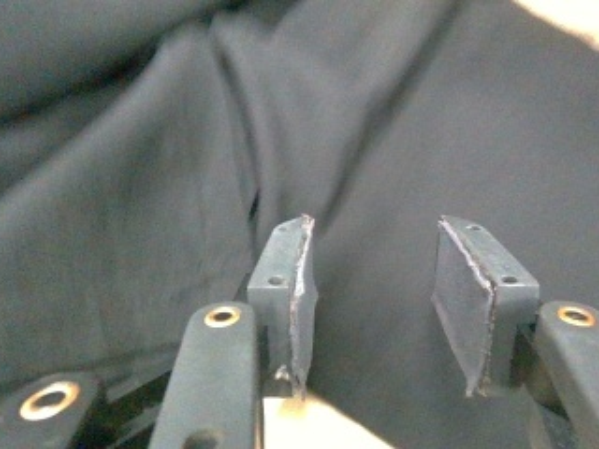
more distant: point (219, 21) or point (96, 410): point (219, 21)
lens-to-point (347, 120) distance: 6.3 in
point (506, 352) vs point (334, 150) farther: point (334, 150)
